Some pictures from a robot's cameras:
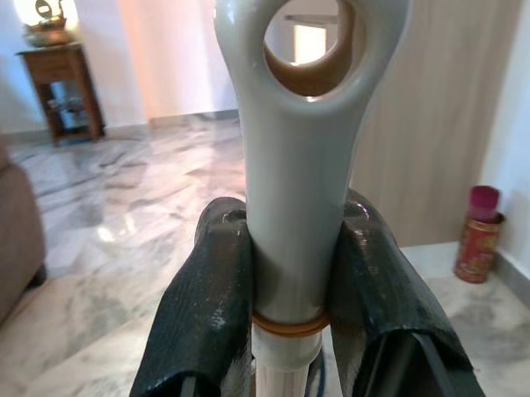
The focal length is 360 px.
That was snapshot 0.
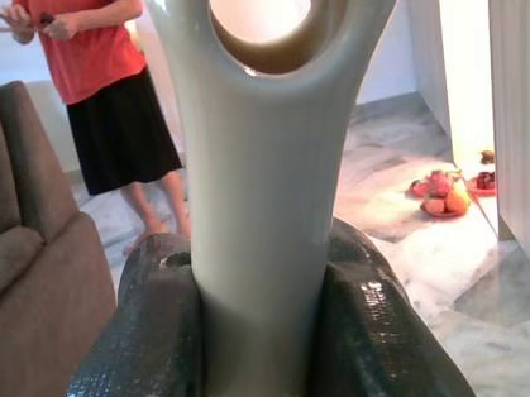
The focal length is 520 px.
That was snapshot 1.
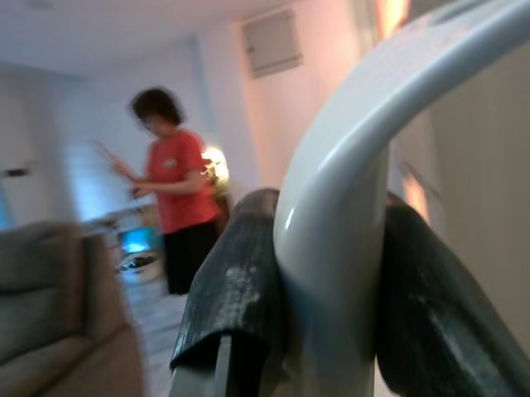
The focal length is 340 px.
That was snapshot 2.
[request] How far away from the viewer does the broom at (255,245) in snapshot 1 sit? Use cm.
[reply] Looks like 7 centimeters.
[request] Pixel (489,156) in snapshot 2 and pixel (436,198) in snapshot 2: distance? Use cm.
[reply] Close to 14 centimeters.
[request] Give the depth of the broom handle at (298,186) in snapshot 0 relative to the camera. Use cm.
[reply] 7 centimeters.
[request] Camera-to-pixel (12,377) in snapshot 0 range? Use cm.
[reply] About 98 centimeters from the camera.
